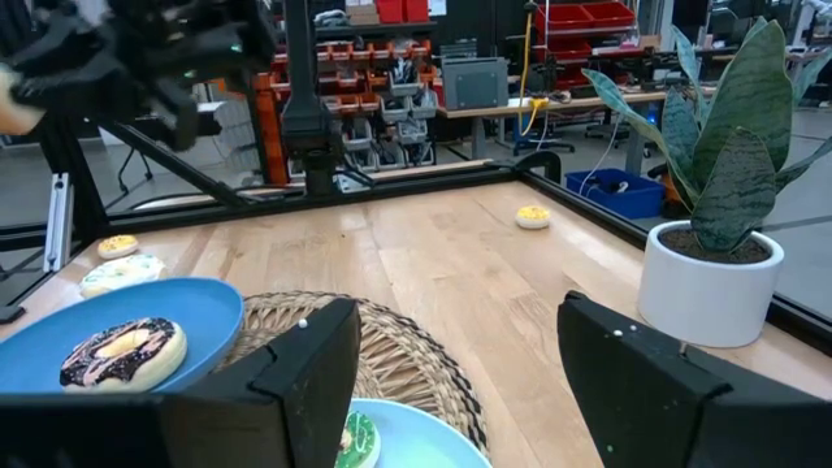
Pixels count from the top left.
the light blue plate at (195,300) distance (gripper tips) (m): 0.380
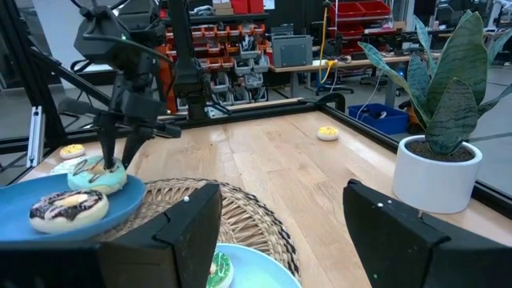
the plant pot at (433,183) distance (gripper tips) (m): 0.306
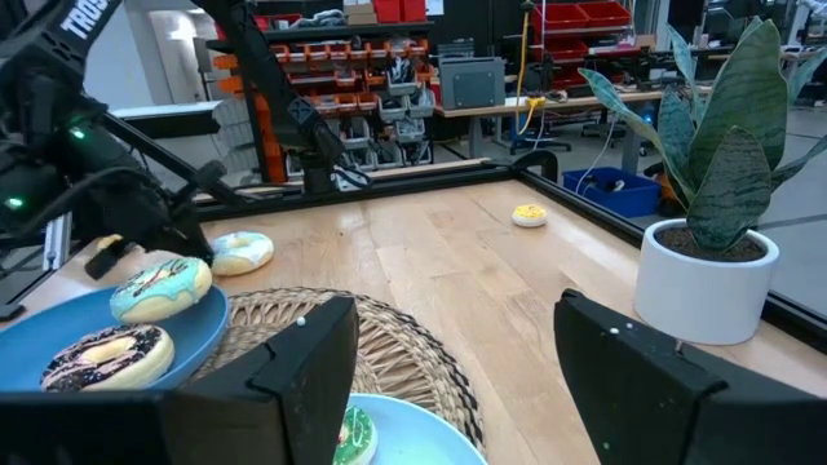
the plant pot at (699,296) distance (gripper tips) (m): 0.306
